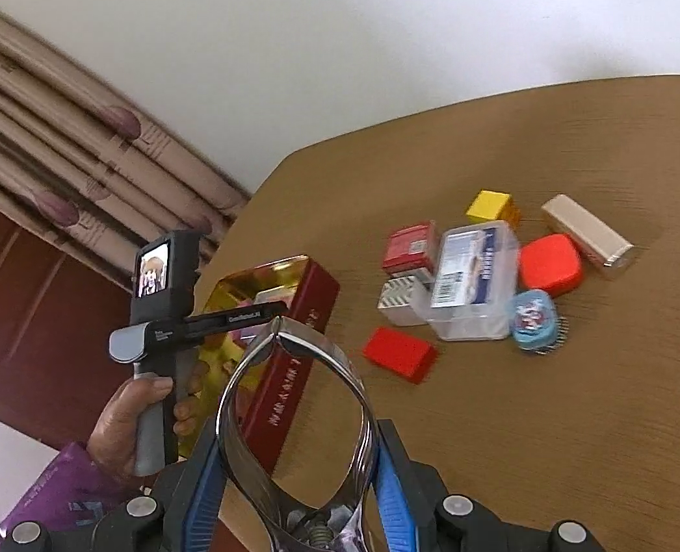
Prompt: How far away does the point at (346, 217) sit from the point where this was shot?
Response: Roughly 55.1 cm.

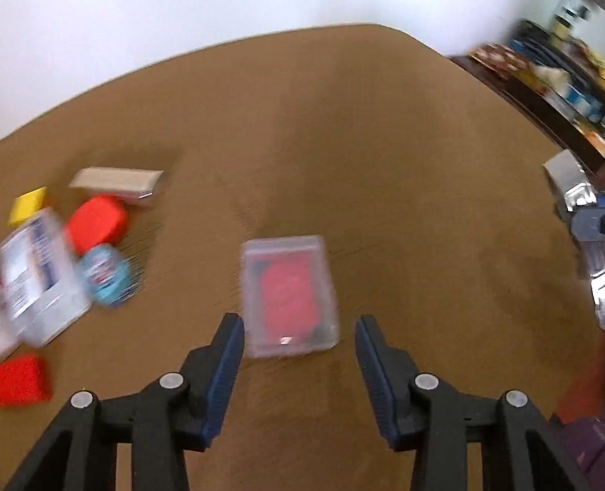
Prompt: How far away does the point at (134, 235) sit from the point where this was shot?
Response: Roughly 22.1 cm.

